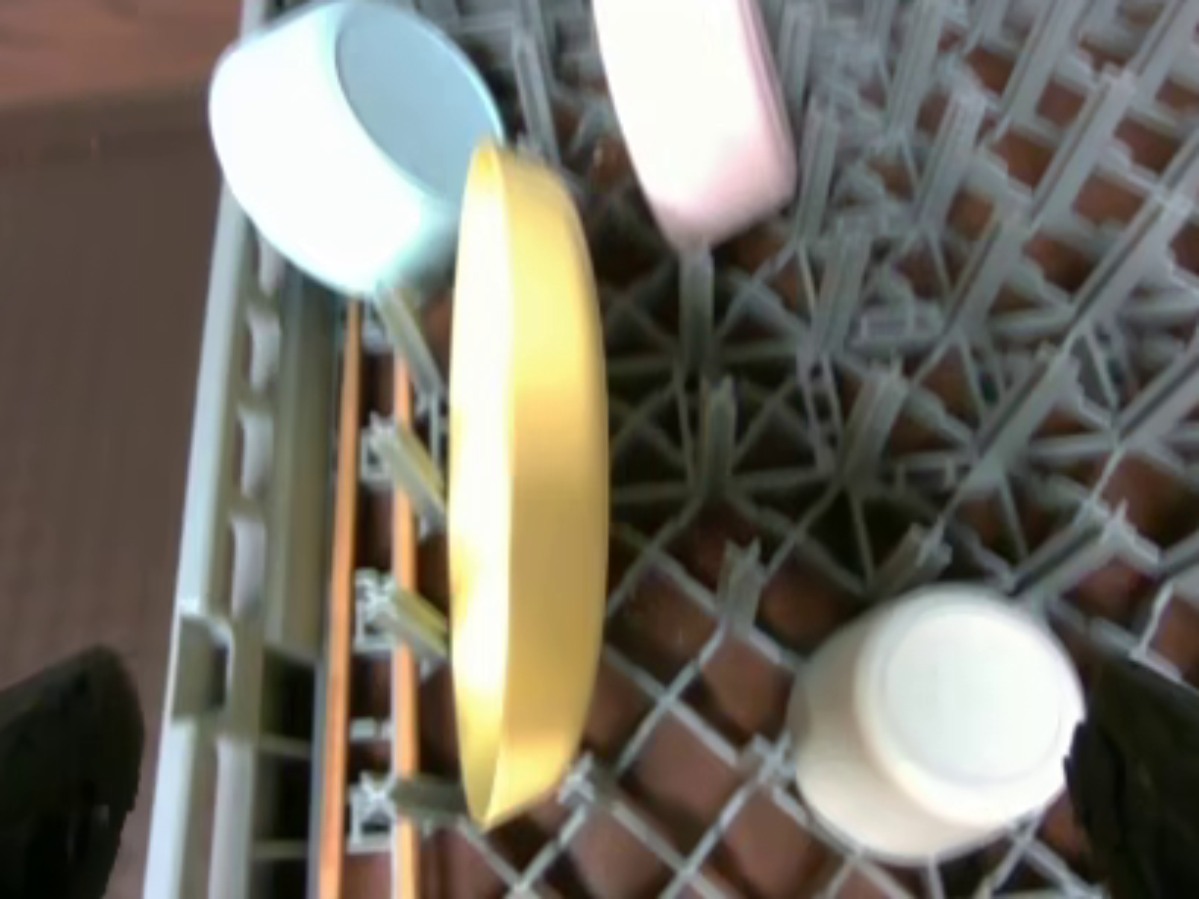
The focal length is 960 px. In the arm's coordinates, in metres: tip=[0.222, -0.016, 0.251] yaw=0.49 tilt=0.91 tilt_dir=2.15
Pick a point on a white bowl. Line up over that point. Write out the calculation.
White bowl: pixel (692, 45)
Spot straight below the gripper: (679, 839)
Offset right in the picture: about 0.014 m
Offset up in the picture: about 0.239 m
Picture right, in the arm's axes = (cos(yaw), sin(yaw)) = (cos(0.49), sin(0.49)) = (0.882, 0.471)
Picture up, in the arm's axes = (-sin(yaw), cos(yaw)) = (-0.471, 0.882)
Move = offset right * picture right + offset up * picture up = 0.014 * (0.882, 0.471) + 0.239 * (-0.471, 0.882) = (-0.100, 0.217) m
Goal = tip + move = (0.222, -0.016) + (-0.100, 0.217) = (0.122, 0.201) m
Distance to move = sqrt((-0.100)^2 + 0.217^2) = 0.239 m
Lined up to begin with (within 0.02 m)? 0.239 >= 0.02, so no
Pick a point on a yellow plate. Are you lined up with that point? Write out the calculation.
Yellow plate: pixel (524, 453)
Spot straight below the gripper: (679, 839)
Offset right in the picture: about -0.023 m
Offset up in the picture: about 0.062 m
Picture right, in the arm's axes = (cos(yaw), sin(yaw)) = (cos(0.49), sin(0.49)) = (0.882, 0.471)
Picture up, in the arm's axes = (-sin(yaw), cos(yaw)) = (-0.471, 0.882)
Move = offset right * picture right + offset up * picture up = -0.023 * (0.882, 0.471) + 0.062 * (-0.471, 0.882) = (-0.049, 0.044) m
Goal = tip + move = (0.222, -0.016) + (-0.049, 0.044) = (0.173, 0.028) m
Distance to move = sqrt((-0.049)^2 + 0.044^2) = 0.066 m
Lined up (within 0.02 m)? 0.066 >= 0.02, so no
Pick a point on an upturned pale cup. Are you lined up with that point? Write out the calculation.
Upturned pale cup: pixel (933, 718)
Spot straight below the gripper: (679, 839)
Offset right in the picture: about 0.068 m
Offset up in the picture: about 0.025 m
Picture right, in the arm's axes = (cos(yaw), sin(yaw)) = (cos(0.49), sin(0.49)) = (0.882, 0.471)
Picture up, in the arm's axes = (-sin(yaw), cos(yaw)) = (-0.471, 0.882)
Move = offset right * picture right + offset up * picture up = 0.068 * (0.882, 0.471) + 0.025 * (-0.471, 0.882) = (0.048, 0.054) m
Goal = tip + move = (0.222, -0.016) + (0.048, 0.054) = (0.270, 0.038) m
Distance to move = sqrt(0.048^2 + 0.054^2) = 0.072 m
Lined up (within 0.02 m)? 0.072 >= 0.02, so no
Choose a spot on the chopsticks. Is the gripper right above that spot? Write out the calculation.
Chopsticks: pixel (339, 597)
Spot straight below the gripper: (679, 839)
Offset right in the picture: about -0.125 m
Offset up in the picture: about 0.080 m
Picture right, in the arm's axes = (cos(yaw), sin(yaw)) = (cos(0.49), sin(0.49)) = (0.882, 0.471)
Picture up, in the arm's axes = (-sin(yaw), cos(yaw)) = (-0.471, 0.882)
Move = offset right * picture right + offset up * picture up = -0.125 * (0.882, 0.471) + 0.080 * (-0.471, 0.882) = (-0.148, 0.012) m
Goal = tip + move = (0.222, -0.016) + (-0.148, 0.012) = (0.074, -0.004) m
Distance to move = sqrt((-0.148)^2 + 0.012^2) = 0.148 m
Lined up (within 0.02 m)? 0.148 >= 0.02, so no
